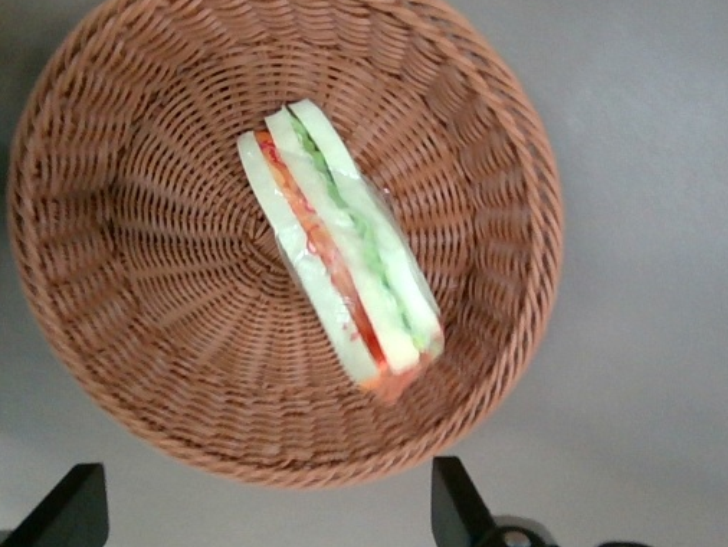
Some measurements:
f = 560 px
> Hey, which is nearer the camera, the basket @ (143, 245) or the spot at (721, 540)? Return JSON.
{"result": "basket @ (143, 245)"}
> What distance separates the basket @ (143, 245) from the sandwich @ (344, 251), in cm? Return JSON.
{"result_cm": 16}
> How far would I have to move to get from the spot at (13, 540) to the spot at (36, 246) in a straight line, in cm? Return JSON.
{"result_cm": 23}
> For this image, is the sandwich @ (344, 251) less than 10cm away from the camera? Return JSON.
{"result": false}
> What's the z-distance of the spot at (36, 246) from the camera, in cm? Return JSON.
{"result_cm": 30}
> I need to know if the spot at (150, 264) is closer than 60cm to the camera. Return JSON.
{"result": true}
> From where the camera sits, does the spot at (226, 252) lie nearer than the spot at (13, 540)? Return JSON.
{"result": false}
